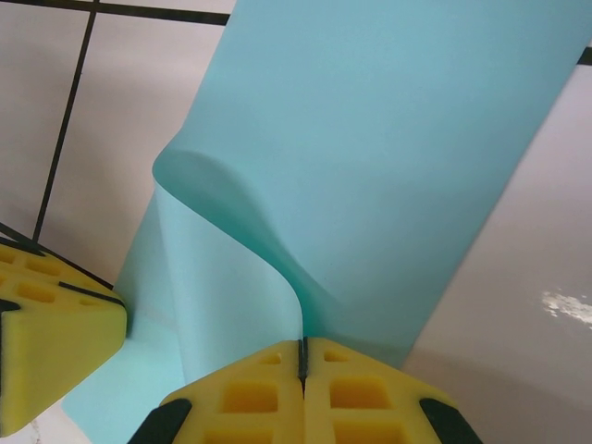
The range from the camera to the surface at 45,119 is 15.3 centimeters.
The range from the camera to the surface at 334,235 is 9.9 centimeters.
The range from the camera to the surface at 40,65 is 15.7 centimeters.
The range from the camera to the surface at 319,104 is 10.3 centimeters.
The range from the camera to the surface at 379,262 is 9.4 centimeters.
The range from the camera to the surface at 65,278 is 12.1 centimeters.
The real-world distance between the surface at 40,65 and the surface at 319,104 is approximately 13.4 centimeters.
